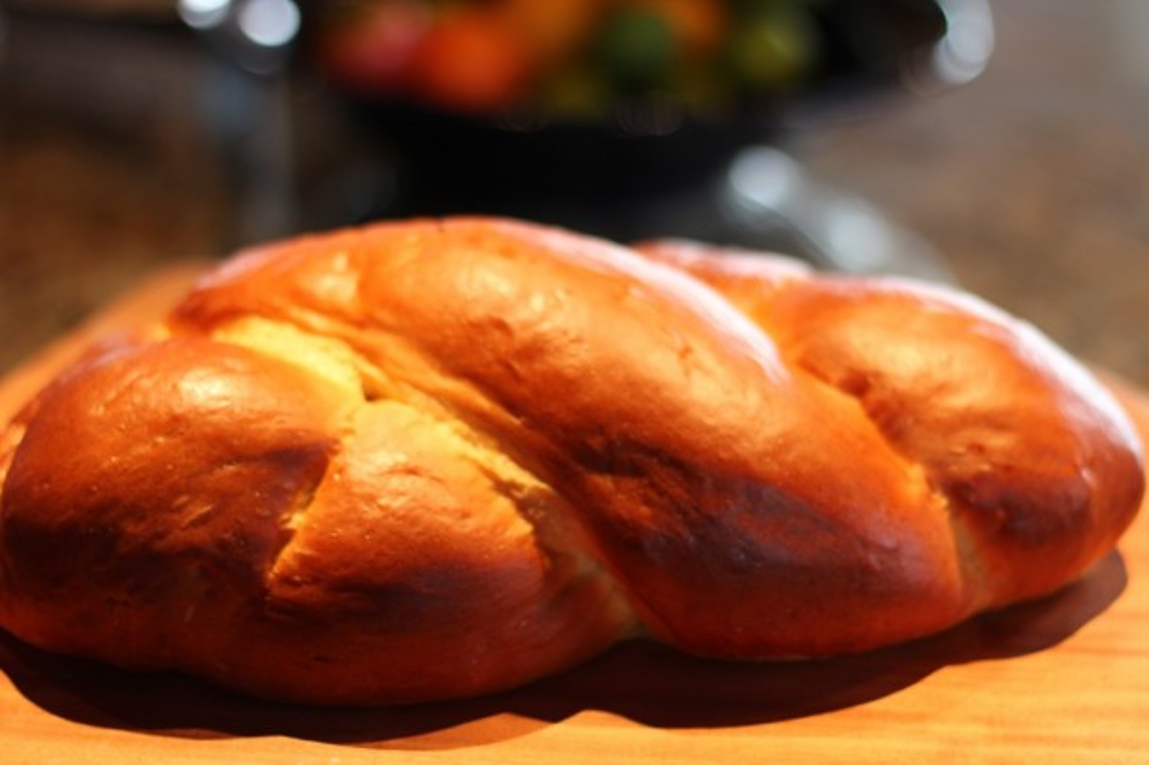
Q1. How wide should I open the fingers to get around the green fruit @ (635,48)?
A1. 6 cm

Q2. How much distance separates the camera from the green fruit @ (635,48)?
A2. 162 cm

